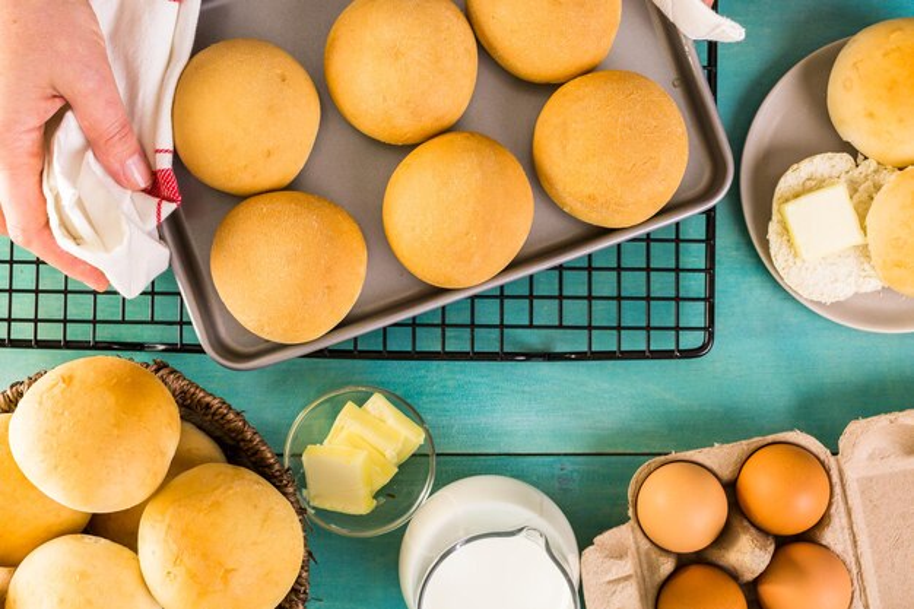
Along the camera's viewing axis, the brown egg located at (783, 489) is 27 in out.
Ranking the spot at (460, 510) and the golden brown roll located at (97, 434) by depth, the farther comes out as the spot at (460, 510).
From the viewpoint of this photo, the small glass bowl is 29 in away.
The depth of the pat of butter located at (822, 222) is 28 in.
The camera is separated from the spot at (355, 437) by 28 in.
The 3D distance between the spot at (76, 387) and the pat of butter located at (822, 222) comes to 15 in.
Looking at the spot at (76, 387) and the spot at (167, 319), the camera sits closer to the spot at (76, 387).
